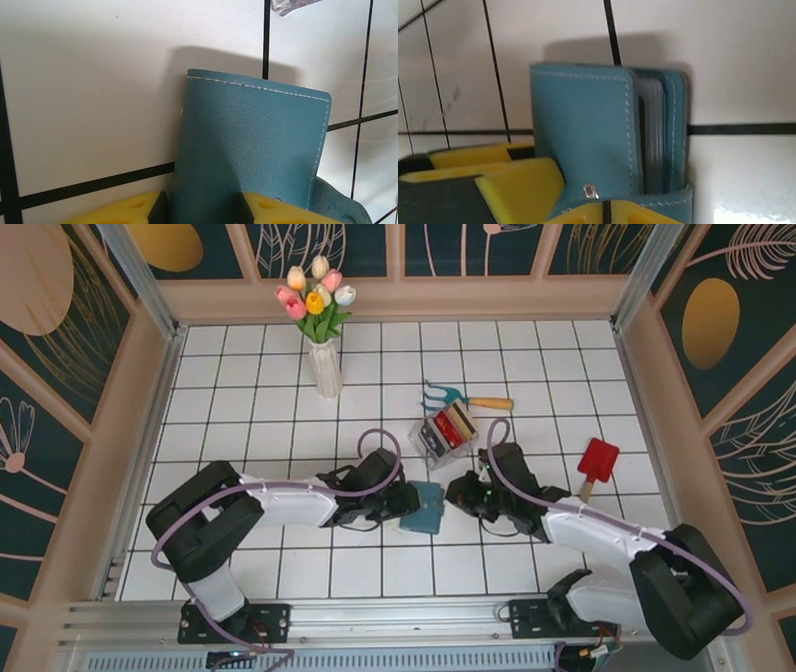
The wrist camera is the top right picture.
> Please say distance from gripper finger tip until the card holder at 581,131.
5.3cm from the fingertips.
